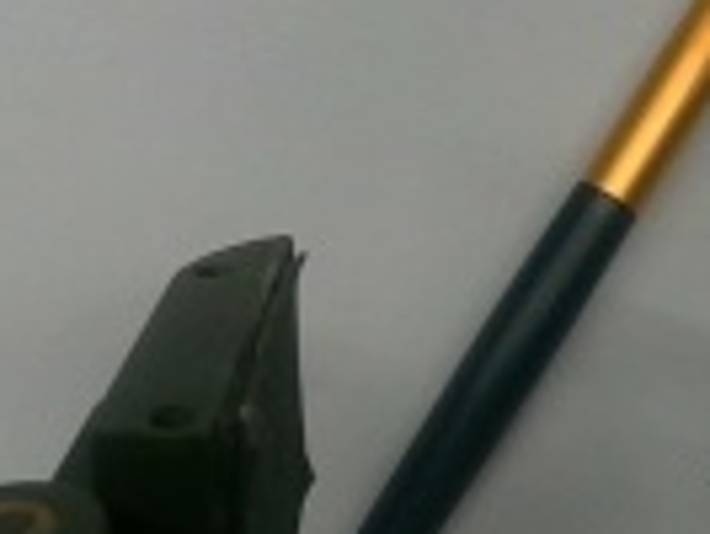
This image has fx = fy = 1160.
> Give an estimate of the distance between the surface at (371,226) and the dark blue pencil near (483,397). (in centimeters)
2.2 cm
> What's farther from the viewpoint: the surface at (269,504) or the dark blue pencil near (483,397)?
The dark blue pencil near (483,397)
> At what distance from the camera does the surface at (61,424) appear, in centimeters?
12.8 cm
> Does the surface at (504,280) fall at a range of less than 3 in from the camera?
No
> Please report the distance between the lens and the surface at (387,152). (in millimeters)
127 mm
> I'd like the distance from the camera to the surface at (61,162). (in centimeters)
13.1 cm
